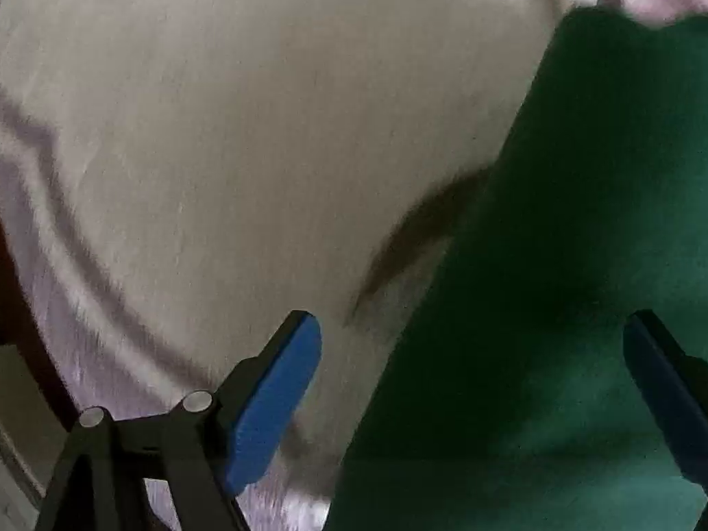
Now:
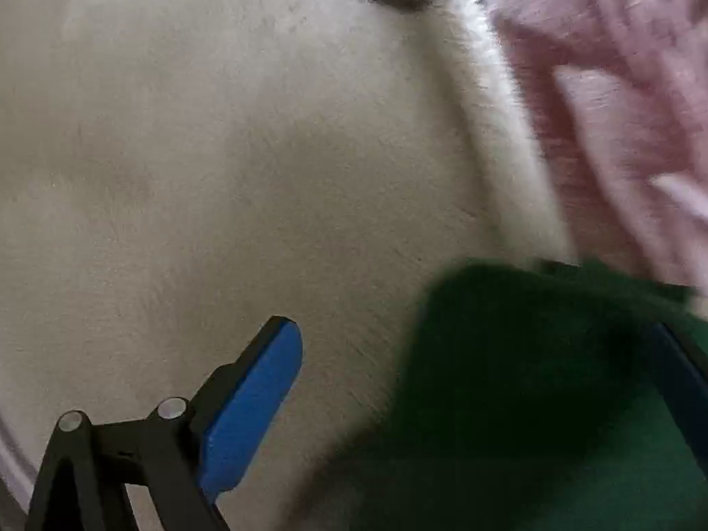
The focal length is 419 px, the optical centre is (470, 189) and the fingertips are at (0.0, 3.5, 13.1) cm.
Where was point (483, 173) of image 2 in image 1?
[556, 5]
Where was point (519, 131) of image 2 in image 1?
out of view
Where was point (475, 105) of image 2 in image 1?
out of view
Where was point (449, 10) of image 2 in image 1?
out of view
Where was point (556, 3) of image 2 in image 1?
out of view
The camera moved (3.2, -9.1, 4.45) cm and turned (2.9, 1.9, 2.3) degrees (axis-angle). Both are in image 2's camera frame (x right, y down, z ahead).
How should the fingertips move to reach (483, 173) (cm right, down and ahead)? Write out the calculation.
Same point in image 1: (556, 5)
Lens distortion: too large to triangulate
Depth ≈ 19.0 cm
Right of the camera = (x - centre x) · depth / focal length = (483 - 470) · 19.0 / 419 = 0.6 cm
Down from the camera = (y - centre y) · depth / focal length = (173 - 189) · 19.0 / 419 = -0.7 cm
From the fingertips = (right, down, depth) - fingertips = (0.6, -0.7, 19.0) - (0.0, 3.5, 13.1) = (0.6, -4.2, 5.9) cm
Is that point where the fingertips would close? no
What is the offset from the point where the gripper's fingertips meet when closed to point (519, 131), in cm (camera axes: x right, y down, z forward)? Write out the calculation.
Same point in image 1: out of view, so can't triangulate
Depth ≈ 18.1 cm
Right of the camera = (x - centre x) · depth / focal length = (519 - 470) · 18.1 / 419 = 2.1 cm
Down from the camera = (y - centre y) · depth / focal length = (131 - 189) · 18.1 / 419 = -2.5 cm
From the fingertips = (right, down, depth) - fingertips = (2.1, -2.5, 18.1) - (0.0, 3.5, 13.1) = (2.1, -6.0, 5.0) cm
Is that point where the fingertips would close? no
